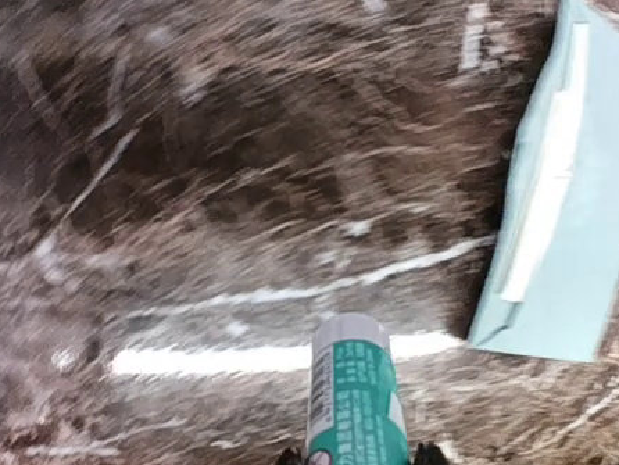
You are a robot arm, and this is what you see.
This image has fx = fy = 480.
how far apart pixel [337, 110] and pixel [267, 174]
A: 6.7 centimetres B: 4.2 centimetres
B
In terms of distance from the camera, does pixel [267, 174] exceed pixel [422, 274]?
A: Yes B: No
B
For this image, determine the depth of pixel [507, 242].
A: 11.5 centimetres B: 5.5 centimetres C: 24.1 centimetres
C
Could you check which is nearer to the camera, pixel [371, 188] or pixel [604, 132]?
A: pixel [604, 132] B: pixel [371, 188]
B
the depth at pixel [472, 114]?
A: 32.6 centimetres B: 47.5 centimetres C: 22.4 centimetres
C
